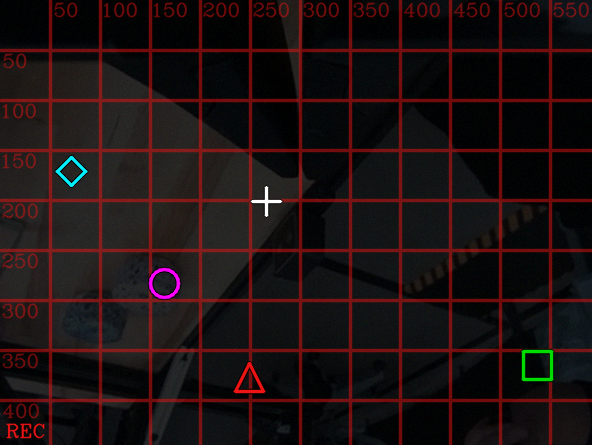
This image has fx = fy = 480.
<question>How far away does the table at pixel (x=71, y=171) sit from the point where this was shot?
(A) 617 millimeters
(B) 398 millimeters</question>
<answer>(B) 398 millimeters</answer>
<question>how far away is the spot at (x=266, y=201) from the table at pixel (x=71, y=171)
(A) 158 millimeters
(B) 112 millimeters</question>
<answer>(A) 158 millimeters</answer>
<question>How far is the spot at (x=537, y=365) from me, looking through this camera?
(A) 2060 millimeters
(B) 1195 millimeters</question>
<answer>(A) 2060 millimeters</answer>
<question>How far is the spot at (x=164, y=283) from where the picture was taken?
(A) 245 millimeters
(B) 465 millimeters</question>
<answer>(B) 465 millimeters</answer>
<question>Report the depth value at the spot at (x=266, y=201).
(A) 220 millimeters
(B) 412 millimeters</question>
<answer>(B) 412 millimeters</answer>
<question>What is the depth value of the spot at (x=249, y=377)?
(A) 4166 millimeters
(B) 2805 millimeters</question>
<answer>(B) 2805 millimeters</answer>
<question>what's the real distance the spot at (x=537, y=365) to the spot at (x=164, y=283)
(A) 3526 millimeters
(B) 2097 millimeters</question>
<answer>(B) 2097 millimeters</answer>
